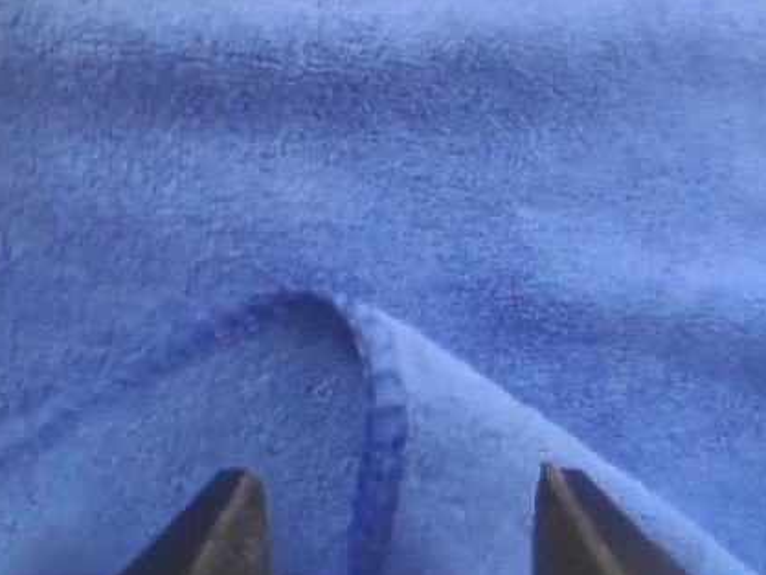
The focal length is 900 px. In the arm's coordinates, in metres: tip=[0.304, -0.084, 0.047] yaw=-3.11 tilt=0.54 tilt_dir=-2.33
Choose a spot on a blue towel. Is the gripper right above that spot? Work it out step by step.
Blue towel: at (384, 201)
Spot straight below the gripper: (344, 502)
Offset right in the image ≈ 0.012 m
Offset up in the image ≈ 0.048 m
Image right, in the arm's axes = (cos(yaw), sin(yaw)) = (cos(-3.11), sin(-3.11)) = (-1.000, -0.032)
Image up, in the arm's axes = (-sin(yaw), cos(yaw)) = (0.032, -1.000)
Move = offset right × image right + offset up × image up = 0.012 × (-1.000, -0.032) + 0.048 × (0.032, -1.000) = (-0.010, -0.048) m
Target = tip + move = (0.304, -0.084) + (-0.010, -0.048) = (0.294, -0.132) m
Distance to move = √((-0.010)² + (-0.048)²) = 0.049 m
Lined up (within 0.02 m)? 0.049 ≥ 0.02, so no
